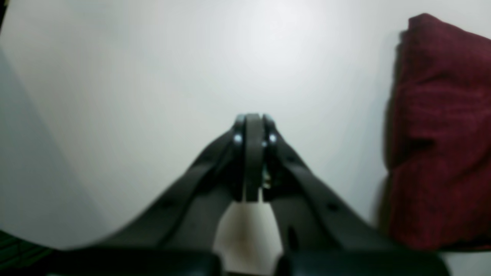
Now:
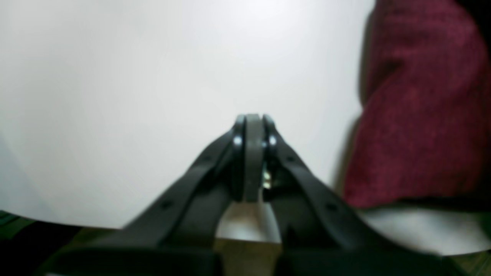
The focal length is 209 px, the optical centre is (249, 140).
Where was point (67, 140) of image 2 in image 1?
[139, 191]
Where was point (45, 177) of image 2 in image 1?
[116, 222]
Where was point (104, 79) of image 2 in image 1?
[174, 144]
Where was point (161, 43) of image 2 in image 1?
[220, 120]
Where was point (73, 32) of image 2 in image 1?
[154, 110]
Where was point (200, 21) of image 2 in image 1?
[250, 104]
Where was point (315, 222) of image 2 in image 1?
on the gripper
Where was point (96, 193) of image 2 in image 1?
hidden
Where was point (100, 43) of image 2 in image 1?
[173, 119]
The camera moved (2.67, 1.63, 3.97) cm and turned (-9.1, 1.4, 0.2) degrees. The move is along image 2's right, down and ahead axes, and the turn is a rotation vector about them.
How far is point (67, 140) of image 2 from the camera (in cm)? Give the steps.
Match in image 1: (139, 191)
Lens distortion: small
Without the rotation = (139, 191) rotated by (9.1, -1.4, -0.2) degrees = (135, 158)
Parallax in x = 135 - 67 = 68 px
Pixels from centre = 135 - 249 = -114 px
Depth = (focal length * move right - pixels from centre * move ahead) / parallax = (209 * 2.67 - (-114) * 3.97) / 68 = (558.03 - (-452.58)) / 68 = 1010.61 / 68 = 14.9 cm
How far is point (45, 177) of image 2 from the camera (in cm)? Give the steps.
Match in image 1: (116, 222)
Lens distortion: small
Without the rotation = (116, 222) rotated by (9.1, -1.4, -0.2) degrees = (116, 187)
Parallax in x = 116 - 45 = 71 px
Pixels from centre = 116 - 249 = -133 px
Depth = (focal length * move right - pixels from centre * move ahead) / parallax = (209 * 2.67 - (-133) * 3.97) / 71 = (558.03 - (-528.01)) / 71 = 1086.04 / 71 = 15.3 cm
